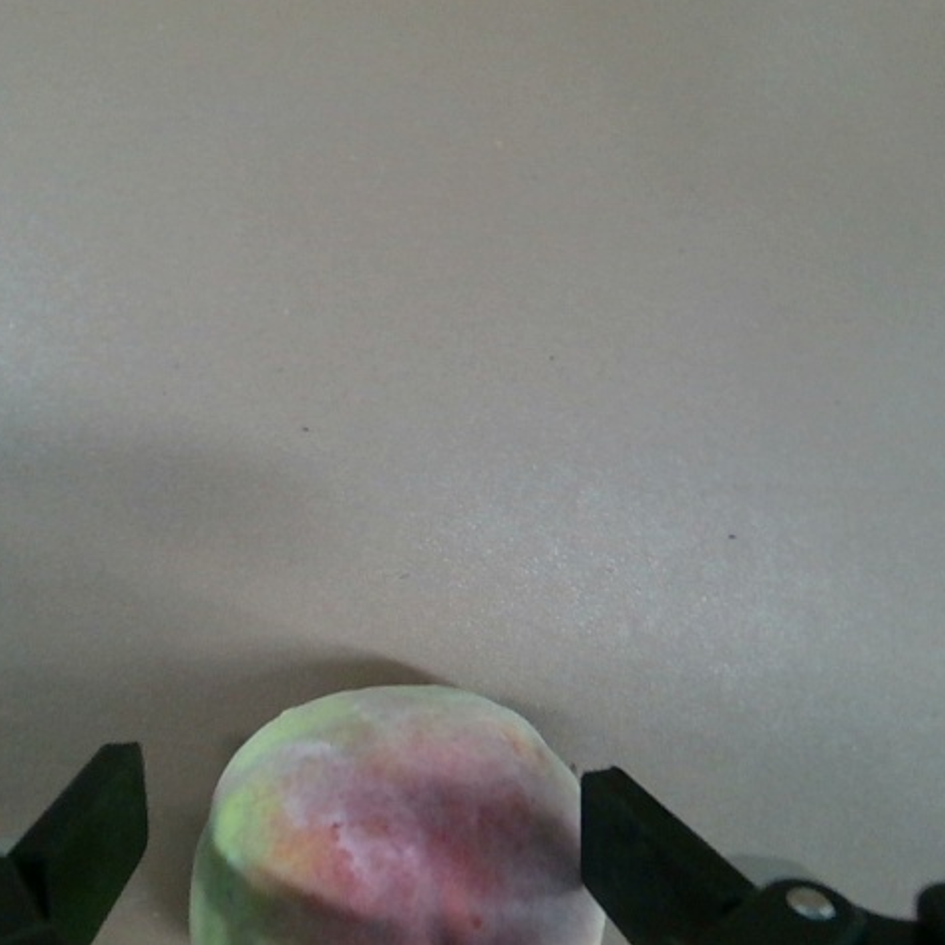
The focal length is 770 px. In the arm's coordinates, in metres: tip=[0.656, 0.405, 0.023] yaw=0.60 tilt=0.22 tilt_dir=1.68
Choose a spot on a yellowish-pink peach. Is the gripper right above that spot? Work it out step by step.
Yellowish-pink peach: at (388, 822)
Where the gripper would land: (372, 758)
Error right in the image: about 0.002 m
Error up in the image: about -0.005 m
Image right, in the arm's axes = (cos(yaw), sin(yaw)) = (cos(0.60), sin(0.60)) = (0.825, 0.565)
Image up, in the arm's axes = (-sin(yaw), cos(yaw)) = (-0.565, 0.825)
Move = error right * image right + error up * image up = 0.002 * (0.825, 0.565) + (-0.005) * (-0.565, 0.825) = (0.004, -0.003) m
Goal = tip + move = (0.656, 0.405) + (0.004, -0.003) = (0.660, 0.402) m
Distance to move = sqrt(0.004^2 + (-0.003)^2) = 0.005 m
Lined up (within 0.02 m)? 0.005 < 0.02, so yes
